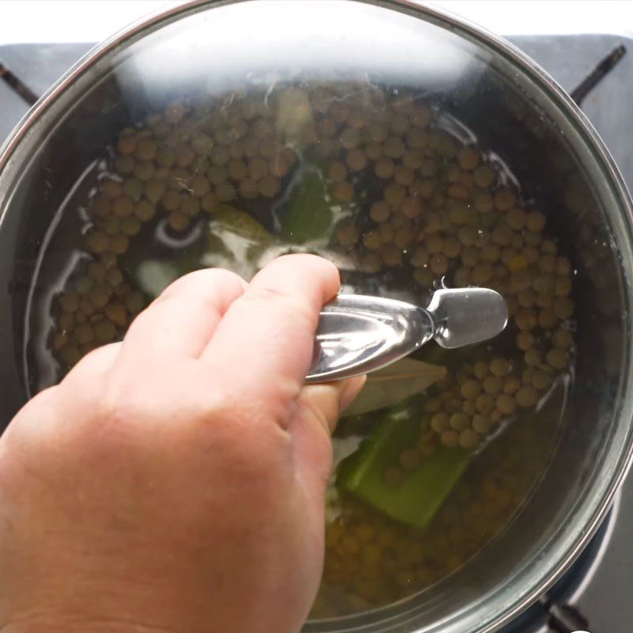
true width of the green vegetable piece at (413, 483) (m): 0.03
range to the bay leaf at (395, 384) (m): 0.39
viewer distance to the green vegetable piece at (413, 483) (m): 0.40
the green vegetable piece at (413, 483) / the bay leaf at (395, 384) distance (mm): 33
